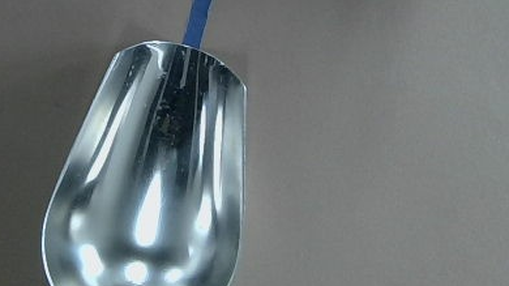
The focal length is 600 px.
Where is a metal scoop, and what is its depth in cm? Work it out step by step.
Pixel: (145, 206)
Opposite edges: (49, 209), (239, 231)
Apparent span = √((239 - 49)² + (231 - 209)²) = 191 px
Actual span ≈ 9.7 cm
Depth = focal length × actual span / apparent span = 600 × 9.7 / 191 = 30.5 cm
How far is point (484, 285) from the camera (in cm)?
33.8
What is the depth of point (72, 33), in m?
0.33
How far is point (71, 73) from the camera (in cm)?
32.8
